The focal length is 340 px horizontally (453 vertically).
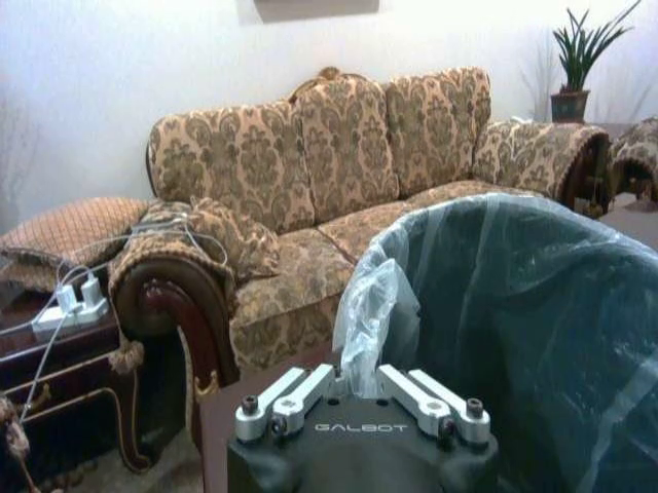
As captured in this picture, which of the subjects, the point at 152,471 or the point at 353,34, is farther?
the point at 353,34

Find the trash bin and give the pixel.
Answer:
[514, 338]

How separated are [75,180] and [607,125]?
144.68 inches

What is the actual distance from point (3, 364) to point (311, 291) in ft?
3.26

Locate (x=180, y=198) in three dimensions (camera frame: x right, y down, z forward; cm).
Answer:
(-74.8, -18.3, 163.1)

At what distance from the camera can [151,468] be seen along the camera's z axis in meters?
1.32

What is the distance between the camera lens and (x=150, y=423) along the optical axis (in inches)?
52.20

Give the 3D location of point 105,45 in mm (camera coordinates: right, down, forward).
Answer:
(-1149, -767, 1674)

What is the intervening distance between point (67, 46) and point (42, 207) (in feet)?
2.04

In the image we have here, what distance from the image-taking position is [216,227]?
1.32 meters

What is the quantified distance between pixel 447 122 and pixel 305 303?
1.41 meters

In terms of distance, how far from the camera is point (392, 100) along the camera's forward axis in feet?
6.67

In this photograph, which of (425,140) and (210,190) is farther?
(425,140)

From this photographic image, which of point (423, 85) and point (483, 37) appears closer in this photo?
point (423, 85)

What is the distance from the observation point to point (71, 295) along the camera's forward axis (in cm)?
116.3

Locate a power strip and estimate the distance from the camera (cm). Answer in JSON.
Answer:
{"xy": [67, 308], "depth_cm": 114.7}

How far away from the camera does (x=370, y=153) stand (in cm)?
197.9

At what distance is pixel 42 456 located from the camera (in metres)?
1.22

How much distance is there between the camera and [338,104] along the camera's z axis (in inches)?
74.93
